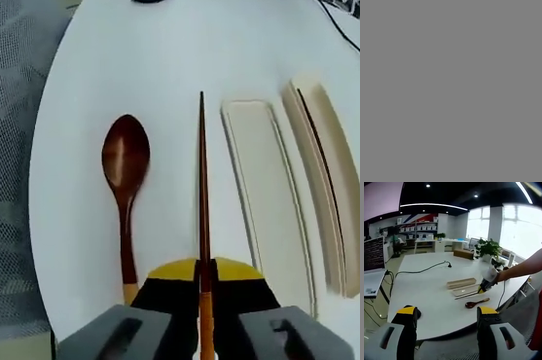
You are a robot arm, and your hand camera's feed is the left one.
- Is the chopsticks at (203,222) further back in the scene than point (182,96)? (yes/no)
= no
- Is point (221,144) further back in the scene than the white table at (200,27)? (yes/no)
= no
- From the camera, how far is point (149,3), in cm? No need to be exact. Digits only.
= 24
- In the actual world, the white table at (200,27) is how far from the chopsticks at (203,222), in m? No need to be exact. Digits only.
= 0.25
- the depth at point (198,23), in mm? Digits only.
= 227
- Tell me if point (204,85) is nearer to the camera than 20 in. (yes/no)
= yes
